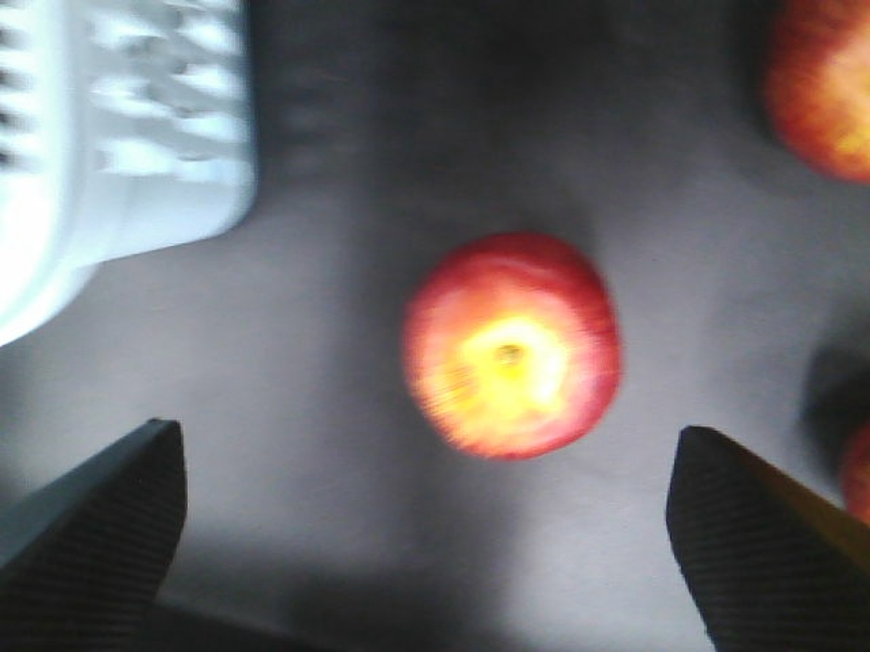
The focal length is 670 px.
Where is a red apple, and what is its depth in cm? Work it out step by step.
Location: (511, 352)
Edges: (475, 242), (544, 451)
Size in the image = √((544 − 475)² + (451 − 242)²) = 220 px
True size ≈ 7.4 cm
Depth = focal length × true size / size in the image = 670 × 7.4 / 220 = 22.5 cm
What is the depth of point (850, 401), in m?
0.276
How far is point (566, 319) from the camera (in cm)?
21.4
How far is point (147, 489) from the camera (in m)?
0.103
